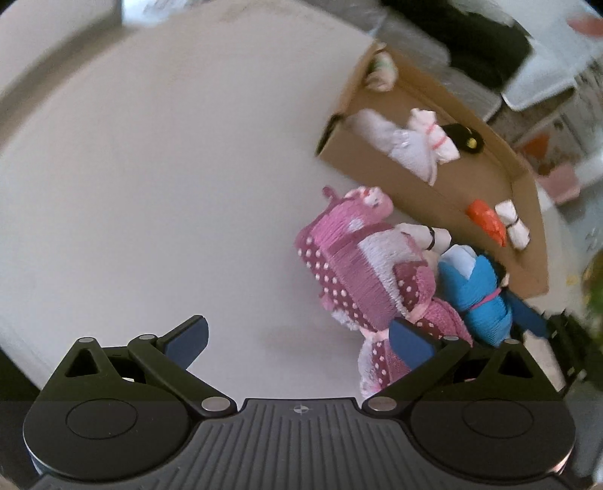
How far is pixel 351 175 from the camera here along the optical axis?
0.236 meters

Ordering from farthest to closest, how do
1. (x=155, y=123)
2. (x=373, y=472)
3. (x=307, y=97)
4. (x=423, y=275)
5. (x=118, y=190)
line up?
(x=307, y=97), (x=155, y=123), (x=118, y=190), (x=423, y=275), (x=373, y=472)

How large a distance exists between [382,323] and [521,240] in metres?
0.293

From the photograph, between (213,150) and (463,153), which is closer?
(213,150)

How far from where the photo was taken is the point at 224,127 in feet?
0.712

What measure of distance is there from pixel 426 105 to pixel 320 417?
0.419 m

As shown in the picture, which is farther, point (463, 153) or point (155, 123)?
point (463, 153)

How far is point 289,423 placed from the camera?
54 mm

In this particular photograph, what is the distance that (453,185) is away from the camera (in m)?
0.292

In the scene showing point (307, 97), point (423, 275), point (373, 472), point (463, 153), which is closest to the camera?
point (373, 472)

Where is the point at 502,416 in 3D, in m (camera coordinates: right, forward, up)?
(0.048, 0.046, -0.037)

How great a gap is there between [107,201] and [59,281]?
0.068 meters

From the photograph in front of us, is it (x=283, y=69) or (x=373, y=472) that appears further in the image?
(x=283, y=69)

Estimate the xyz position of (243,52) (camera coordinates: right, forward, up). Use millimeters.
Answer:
(-66, 259, 235)

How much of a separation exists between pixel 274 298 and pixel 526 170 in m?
0.449

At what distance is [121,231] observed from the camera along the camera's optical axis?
0.543 ft

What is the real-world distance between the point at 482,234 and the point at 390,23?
0.979 metres

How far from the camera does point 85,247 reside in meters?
0.153

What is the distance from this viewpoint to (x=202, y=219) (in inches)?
7.39

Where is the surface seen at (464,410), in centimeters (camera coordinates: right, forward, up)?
(3.9, 5.2, -3.6)

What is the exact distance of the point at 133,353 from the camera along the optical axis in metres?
0.077

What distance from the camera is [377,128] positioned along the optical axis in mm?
212

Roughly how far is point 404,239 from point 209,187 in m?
0.140
